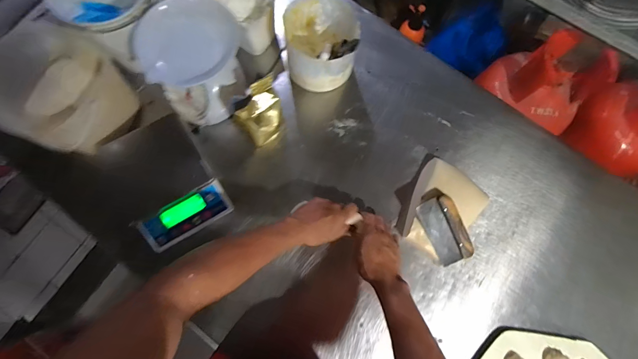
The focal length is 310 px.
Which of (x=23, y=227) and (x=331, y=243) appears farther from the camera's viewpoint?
(x=23, y=227)

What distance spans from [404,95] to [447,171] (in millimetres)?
221

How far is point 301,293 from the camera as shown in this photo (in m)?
0.670

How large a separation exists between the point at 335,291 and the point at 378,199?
8.98 inches

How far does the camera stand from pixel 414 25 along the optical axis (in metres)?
1.614

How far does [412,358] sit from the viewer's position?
1.411 feet

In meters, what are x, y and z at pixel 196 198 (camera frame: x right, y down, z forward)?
(-0.256, 0.040, 0.643)

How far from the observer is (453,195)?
67.3 cm

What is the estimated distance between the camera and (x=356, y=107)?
30.26 inches

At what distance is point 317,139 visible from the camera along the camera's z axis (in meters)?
0.752

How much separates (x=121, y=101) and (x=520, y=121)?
945 mm

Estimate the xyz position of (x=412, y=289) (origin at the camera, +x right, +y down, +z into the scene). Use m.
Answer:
(0.205, 0.241, 0.674)

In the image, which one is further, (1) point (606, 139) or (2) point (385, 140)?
(1) point (606, 139)

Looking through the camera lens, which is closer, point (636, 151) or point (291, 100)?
point (291, 100)

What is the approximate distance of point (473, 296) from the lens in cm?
66.2

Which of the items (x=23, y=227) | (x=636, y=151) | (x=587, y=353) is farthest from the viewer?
(x=23, y=227)

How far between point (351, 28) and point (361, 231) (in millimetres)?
453

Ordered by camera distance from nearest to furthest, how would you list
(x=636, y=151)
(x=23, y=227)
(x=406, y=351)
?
(x=406, y=351), (x=636, y=151), (x=23, y=227)

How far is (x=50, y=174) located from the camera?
0.676m

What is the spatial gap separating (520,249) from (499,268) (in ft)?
0.213

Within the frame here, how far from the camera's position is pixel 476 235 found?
699 mm

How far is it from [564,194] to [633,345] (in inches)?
13.46

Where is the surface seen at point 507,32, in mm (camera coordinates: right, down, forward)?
(769, -599, 1253)
